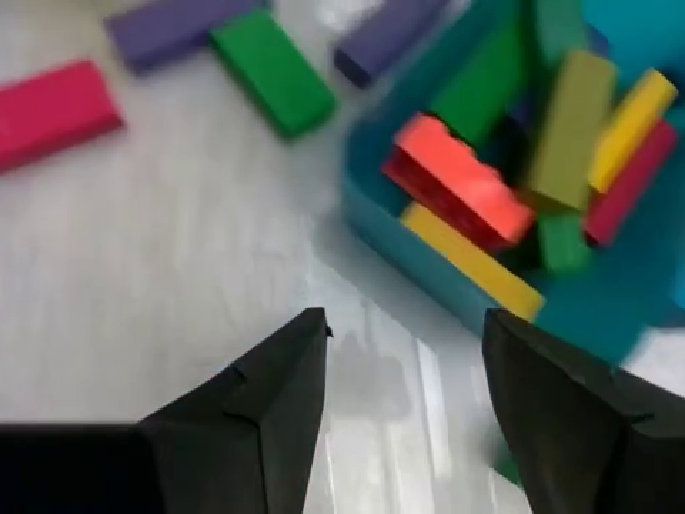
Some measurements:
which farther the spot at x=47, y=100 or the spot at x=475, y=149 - the spot at x=475, y=149
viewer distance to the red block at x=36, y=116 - 19.8 cm
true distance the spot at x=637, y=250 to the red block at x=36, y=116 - 26.3 cm
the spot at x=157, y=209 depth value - 21.3 cm
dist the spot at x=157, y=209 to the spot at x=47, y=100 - 6.2 cm
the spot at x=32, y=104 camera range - 19.8 cm
